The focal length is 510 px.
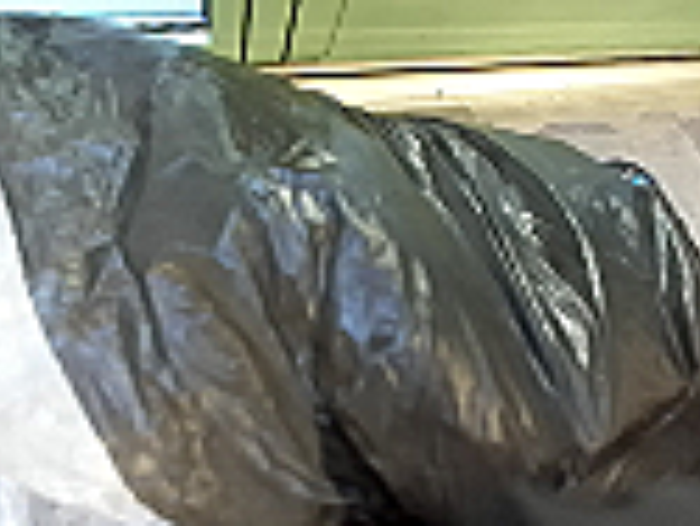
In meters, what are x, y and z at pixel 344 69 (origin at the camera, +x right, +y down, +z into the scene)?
(-0.009, -0.321, 0.844)

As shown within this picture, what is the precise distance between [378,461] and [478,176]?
8.8 cm

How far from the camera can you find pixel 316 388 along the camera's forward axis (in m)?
0.122

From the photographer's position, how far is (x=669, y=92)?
1.037 metres

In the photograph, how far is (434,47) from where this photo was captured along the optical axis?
854 mm

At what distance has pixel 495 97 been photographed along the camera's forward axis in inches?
33.76

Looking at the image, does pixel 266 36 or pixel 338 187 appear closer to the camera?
pixel 338 187

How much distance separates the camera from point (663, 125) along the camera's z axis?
1022mm

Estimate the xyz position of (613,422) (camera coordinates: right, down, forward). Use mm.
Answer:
(65, 40, 126)

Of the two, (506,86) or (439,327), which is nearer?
(439,327)

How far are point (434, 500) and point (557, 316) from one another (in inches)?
2.18

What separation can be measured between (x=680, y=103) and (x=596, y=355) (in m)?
1.155

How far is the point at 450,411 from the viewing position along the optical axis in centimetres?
11.8

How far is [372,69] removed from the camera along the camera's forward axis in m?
0.848

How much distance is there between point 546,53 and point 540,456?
0.964 meters

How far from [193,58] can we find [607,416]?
0.150 metres

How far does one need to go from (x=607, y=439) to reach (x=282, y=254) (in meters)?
0.091

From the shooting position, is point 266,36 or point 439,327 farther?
point 266,36

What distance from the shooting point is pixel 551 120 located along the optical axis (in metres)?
0.877

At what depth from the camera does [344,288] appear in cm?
12.4

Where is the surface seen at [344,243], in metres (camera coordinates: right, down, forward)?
(-0.001, -0.005, 0.125)
